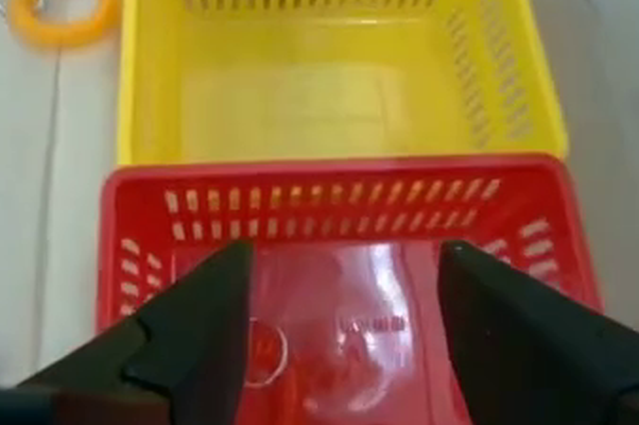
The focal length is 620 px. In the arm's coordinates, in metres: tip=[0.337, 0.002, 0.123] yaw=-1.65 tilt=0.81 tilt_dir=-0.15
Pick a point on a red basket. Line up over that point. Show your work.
Red basket: pixel (352, 414)
Where the gripper would land: (292, 362)
Gap right in the picture: about 0.022 m
Gap up in the picture: about -0.017 m
Picture right, in the arm's axes = (cos(yaw), sin(yaw)) = (cos(-1.65), sin(-1.65)) = (-0.079, -0.997)
Picture up, in the arm's axes = (-sin(yaw), cos(yaw)) = (0.997, -0.079)
Move = gap right * picture right + gap up * picture up = 0.022 * (-0.079, -0.997) + (-0.017) * (0.997, -0.079) = (-0.019, -0.021) m
Goal = tip + move = (0.337, 0.002) + (-0.019, -0.021) = (0.318, -0.019) m
Distance to move = sqrt((-0.019)^2 + (-0.021)^2) = 0.028 m
Lined up before the move (within 0.02 m)? 0.028 >= 0.02, so no
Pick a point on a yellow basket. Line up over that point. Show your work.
Yellow basket: pixel (331, 40)
Where the gripper would land: (292, 362)
Gap right in the picture: about 0.019 m
Gap up in the picture: about 0.144 m
Picture right, in the arm's axes = (cos(yaw), sin(yaw)) = (cos(-1.65), sin(-1.65)) = (-0.079, -0.997)
Picture up, in the arm's axes = (-sin(yaw), cos(yaw)) = (0.997, -0.079)
Move = gap right * picture right + gap up * picture up = 0.019 * (-0.079, -0.997) + 0.144 * (0.997, -0.079) = (0.142, -0.030) m
Goal = tip + move = (0.337, 0.002) + (0.142, -0.030) = (0.479, -0.028) m
Distance to move = sqrt(0.142^2 + (-0.030)^2) = 0.145 m
Lined up before the move (within 0.02 m)? 0.145 >= 0.02, so no
